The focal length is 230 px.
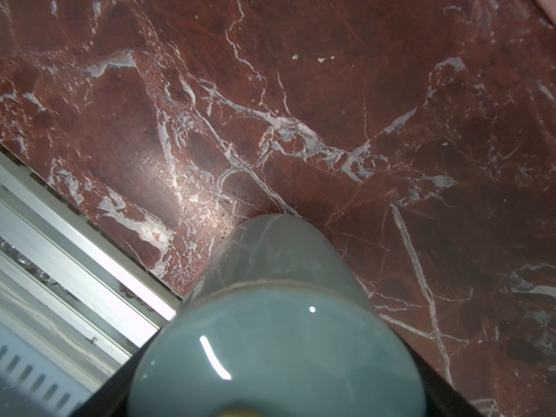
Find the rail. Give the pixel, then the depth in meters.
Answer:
(53, 223), 0.157 meters

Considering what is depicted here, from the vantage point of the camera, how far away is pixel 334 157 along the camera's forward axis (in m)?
0.15

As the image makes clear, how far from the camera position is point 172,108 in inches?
5.68

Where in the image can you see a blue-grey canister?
(277,307)

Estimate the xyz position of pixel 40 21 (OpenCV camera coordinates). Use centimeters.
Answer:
(-14.4, -10.6, 13.7)

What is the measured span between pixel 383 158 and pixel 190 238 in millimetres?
134

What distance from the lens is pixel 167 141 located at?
0.15 meters

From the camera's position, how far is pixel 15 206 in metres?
0.16

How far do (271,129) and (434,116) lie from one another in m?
0.10

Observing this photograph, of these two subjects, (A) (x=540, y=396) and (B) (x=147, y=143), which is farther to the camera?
(A) (x=540, y=396)

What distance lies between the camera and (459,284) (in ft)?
0.53

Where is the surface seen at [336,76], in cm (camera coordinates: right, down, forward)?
(3.5, -7.4, 14.0)

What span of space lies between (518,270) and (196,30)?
24.8 cm

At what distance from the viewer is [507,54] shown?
137 mm

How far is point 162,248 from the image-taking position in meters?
0.16

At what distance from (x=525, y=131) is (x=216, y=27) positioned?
194 mm

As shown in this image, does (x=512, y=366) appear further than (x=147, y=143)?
Yes

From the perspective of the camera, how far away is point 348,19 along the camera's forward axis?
13.5 centimetres
